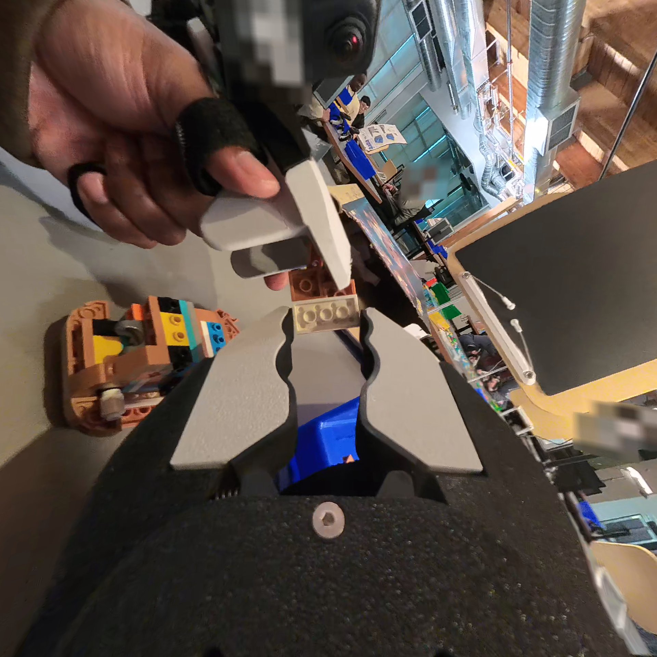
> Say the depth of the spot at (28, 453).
From the lens, the spot at (28, 453) is about 4.2 inches away.
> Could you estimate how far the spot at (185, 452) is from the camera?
The spot at (185, 452) sits 2.5 inches from the camera.
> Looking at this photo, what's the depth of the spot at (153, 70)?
The z-distance from the camera to the spot at (153, 70) is 4.4 inches.
